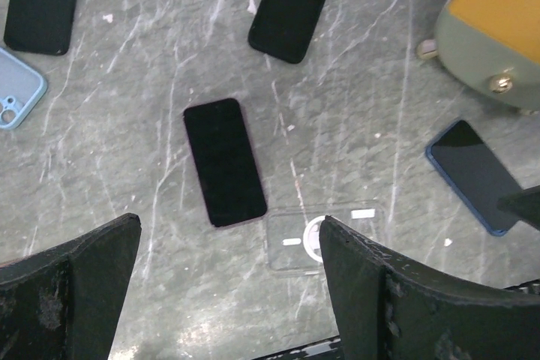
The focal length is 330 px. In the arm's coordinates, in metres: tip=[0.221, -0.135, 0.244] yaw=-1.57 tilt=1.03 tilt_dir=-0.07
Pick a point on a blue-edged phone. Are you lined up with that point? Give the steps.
Blue-edged phone: at (468, 165)
Where the gripper would land if lowered vertically: (213, 224)
Gap right in the picture ≈ 0.324 m
Gap up in the picture ≈ 0.077 m
Picture right, in the arm's axes = (cos(yaw), sin(yaw)) = (cos(-1.57), sin(-1.57)) = (0.001, -1.000)
Picture up, in the arm's axes = (-sin(yaw), cos(yaw)) = (1.000, 0.001)
Move = gap right × picture right + gap up × picture up = 0.324 × (0.001, -1.000) + 0.077 × (1.000, 0.001) = (0.077, -0.324) m
Target = tip + move = (0.221, -0.135) + (0.077, -0.324) = (0.298, -0.459) m
Distance to move = √(0.077² + (-0.324)²) = 0.333 m
Lined up (within 0.02 m)? 0.333 ≥ 0.02, so no
